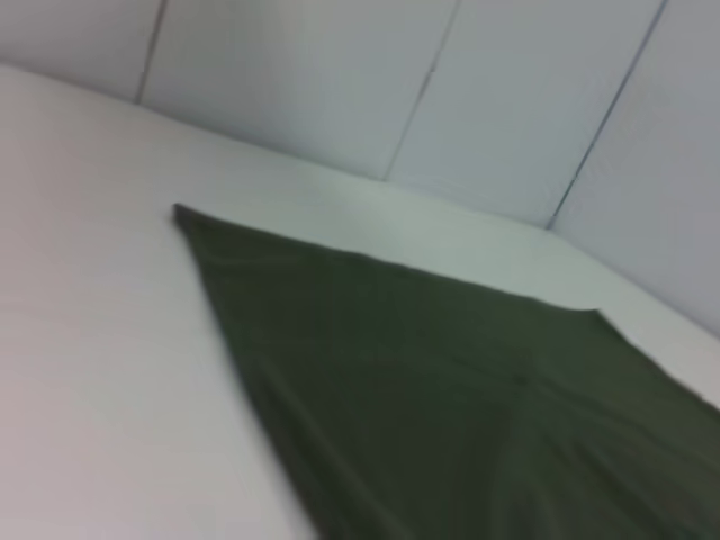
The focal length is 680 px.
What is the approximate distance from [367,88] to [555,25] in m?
0.35

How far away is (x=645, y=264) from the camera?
1151 mm

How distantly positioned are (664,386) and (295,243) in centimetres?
38.9

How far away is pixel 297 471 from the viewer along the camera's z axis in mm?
328

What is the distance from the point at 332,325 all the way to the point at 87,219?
0.20 meters

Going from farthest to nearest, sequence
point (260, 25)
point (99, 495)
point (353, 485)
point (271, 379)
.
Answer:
point (260, 25)
point (271, 379)
point (353, 485)
point (99, 495)

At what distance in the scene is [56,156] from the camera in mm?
610

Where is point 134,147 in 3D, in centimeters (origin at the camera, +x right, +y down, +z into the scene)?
(-23.1, -13.5, 73.2)

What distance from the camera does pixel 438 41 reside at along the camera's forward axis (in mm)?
1039

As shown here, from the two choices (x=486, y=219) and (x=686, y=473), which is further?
(x=486, y=219)

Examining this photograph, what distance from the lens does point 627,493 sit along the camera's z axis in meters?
0.44

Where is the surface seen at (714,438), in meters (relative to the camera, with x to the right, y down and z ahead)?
(0.315, 0.142, 0.602)

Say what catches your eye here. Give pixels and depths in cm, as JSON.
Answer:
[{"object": "pale panelled wall", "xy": [338, 79], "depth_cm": 99.5}]

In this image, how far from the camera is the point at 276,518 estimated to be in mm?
293

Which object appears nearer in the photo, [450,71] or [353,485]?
[353,485]

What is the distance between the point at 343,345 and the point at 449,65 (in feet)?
2.34

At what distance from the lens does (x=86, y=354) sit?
0.35 metres

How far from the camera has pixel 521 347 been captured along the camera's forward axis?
0.63 meters
